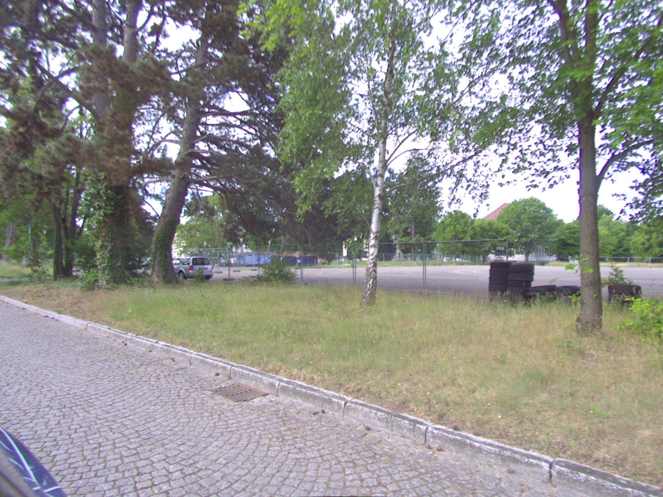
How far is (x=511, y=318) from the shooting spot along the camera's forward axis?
322 inches

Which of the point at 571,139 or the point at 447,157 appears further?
the point at 447,157

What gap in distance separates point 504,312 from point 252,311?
18.3 feet

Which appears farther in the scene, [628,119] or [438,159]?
[438,159]

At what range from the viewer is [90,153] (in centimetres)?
907

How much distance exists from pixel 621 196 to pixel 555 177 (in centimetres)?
164

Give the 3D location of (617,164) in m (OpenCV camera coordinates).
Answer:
(4.36, -1.24, 6.15)

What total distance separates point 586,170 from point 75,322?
10.9 m

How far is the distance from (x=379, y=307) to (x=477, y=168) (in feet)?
13.9

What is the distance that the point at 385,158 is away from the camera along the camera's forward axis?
374 inches

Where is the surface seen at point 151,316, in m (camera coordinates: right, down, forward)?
(-3.76, 1.39, 8.81)

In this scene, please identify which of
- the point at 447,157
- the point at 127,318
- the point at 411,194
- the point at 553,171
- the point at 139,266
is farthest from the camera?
the point at 139,266

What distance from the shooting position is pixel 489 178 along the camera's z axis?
9.19 meters

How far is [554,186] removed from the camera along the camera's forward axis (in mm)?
6937

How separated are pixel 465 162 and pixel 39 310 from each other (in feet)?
41.0

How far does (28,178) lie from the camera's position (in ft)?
54.7

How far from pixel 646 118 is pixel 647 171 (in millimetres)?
3738

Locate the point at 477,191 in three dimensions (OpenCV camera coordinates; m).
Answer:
(3.59, -1.38, 10.06)

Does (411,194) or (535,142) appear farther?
(411,194)

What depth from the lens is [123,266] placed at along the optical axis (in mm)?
14769

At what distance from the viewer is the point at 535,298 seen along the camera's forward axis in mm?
10626

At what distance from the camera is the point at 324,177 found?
31.2 ft

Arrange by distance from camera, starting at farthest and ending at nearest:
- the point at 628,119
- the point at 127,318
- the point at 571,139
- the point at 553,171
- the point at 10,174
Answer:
1. the point at 10,174
2. the point at 127,318
3. the point at 553,171
4. the point at 571,139
5. the point at 628,119
